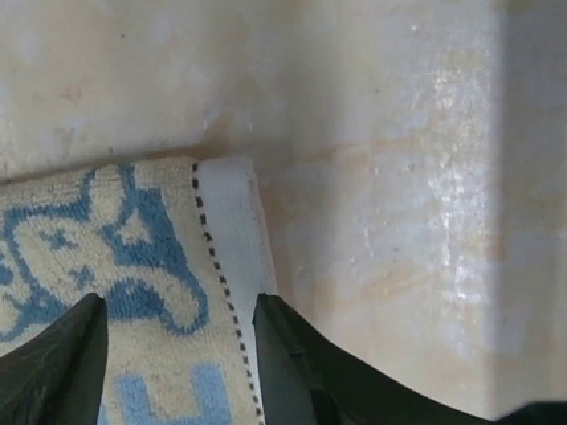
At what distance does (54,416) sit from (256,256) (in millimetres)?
86

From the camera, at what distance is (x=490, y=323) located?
0.564 feet

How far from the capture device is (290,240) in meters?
0.168

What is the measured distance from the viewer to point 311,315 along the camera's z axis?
0.175 m

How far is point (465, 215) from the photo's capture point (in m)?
0.163

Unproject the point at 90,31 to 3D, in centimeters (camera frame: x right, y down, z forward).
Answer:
(-5.3, -5.0, 15.3)

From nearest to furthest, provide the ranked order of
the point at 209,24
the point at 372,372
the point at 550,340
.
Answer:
the point at 372,372
the point at 209,24
the point at 550,340

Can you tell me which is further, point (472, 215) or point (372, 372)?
point (472, 215)

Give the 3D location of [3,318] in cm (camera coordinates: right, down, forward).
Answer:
(-9.4, 3.6, 18.1)

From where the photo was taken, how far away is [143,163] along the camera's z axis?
0.524ft

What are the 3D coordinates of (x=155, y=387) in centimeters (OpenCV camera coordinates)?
(-4.3, 5.8, 18.5)

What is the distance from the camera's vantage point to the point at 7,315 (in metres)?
0.180

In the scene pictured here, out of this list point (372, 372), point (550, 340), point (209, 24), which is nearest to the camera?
point (372, 372)

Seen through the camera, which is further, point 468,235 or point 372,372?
point 468,235

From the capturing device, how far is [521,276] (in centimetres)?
16.7

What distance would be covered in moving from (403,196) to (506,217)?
2.7 centimetres

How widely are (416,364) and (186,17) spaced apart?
120mm

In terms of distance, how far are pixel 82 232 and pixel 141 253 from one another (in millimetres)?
19

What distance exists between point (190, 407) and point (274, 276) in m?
0.056

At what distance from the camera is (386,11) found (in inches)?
5.85

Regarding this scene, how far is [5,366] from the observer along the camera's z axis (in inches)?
3.46

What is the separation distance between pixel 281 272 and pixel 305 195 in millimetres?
24
